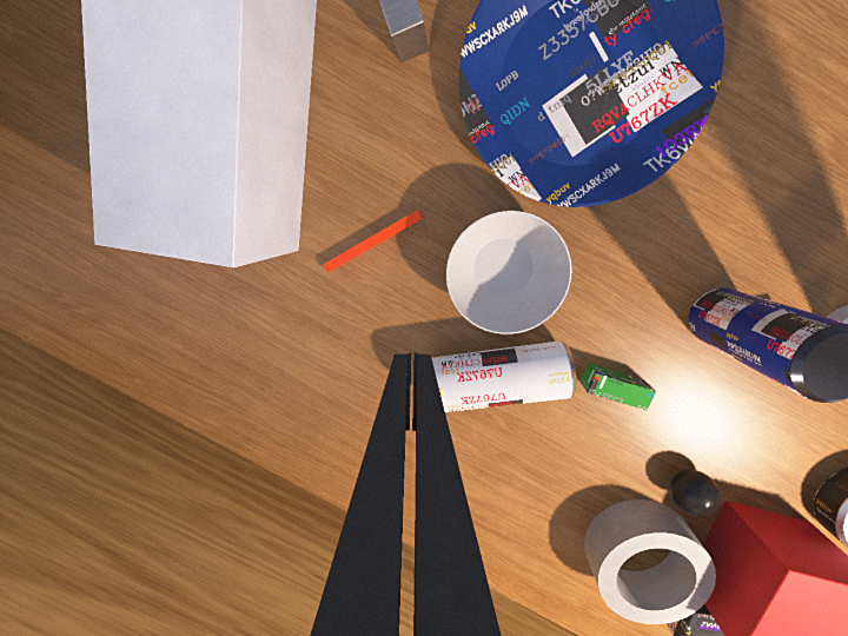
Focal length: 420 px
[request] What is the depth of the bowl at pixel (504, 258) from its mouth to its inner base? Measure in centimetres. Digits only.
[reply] 4.2
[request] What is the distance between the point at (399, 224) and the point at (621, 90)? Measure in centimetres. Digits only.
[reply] 21.7
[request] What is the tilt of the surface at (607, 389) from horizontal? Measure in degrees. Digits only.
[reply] 0
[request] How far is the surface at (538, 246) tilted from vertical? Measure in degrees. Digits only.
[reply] 49
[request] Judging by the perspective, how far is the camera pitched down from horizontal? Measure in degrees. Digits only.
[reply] 75
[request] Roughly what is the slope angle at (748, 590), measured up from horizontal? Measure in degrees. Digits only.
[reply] 90
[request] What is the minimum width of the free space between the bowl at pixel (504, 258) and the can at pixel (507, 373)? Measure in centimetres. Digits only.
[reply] 2.1
